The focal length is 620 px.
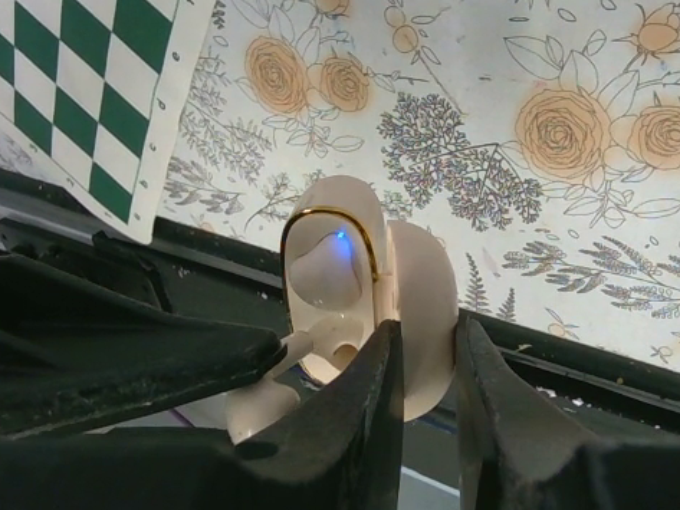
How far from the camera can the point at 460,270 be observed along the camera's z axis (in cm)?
31.5

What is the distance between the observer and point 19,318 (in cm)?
15.6

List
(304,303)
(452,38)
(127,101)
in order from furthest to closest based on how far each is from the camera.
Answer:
(127,101), (452,38), (304,303)

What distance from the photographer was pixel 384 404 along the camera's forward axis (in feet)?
0.299

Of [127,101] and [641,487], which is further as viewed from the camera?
[127,101]

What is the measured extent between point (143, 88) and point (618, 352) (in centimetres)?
30.2

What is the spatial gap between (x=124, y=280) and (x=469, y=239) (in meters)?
0.310

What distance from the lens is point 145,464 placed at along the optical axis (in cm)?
3.5

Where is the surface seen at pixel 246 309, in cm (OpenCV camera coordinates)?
(-6.3, 3.8, 44.7)

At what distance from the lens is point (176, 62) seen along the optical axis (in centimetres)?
35.3

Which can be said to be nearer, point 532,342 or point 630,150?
point 630,150

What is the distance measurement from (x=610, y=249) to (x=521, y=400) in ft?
0.633

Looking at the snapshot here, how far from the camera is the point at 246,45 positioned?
319 mm

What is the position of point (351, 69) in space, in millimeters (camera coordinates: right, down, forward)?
(6, -85, 289)

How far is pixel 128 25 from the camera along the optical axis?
35.9 centimetres

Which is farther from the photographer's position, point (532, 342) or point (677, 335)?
point (532, 342)

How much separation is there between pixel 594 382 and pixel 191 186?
0.269 meters

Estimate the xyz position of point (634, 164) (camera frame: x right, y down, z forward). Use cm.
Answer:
(11.6, -3.6, 23.2)

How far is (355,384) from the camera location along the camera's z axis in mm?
99

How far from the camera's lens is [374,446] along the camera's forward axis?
7.4 centimetres

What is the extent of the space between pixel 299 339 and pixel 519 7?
0.513 ft

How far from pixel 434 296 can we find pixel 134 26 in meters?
0.287

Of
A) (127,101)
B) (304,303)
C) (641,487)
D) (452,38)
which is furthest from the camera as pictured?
(127,101)
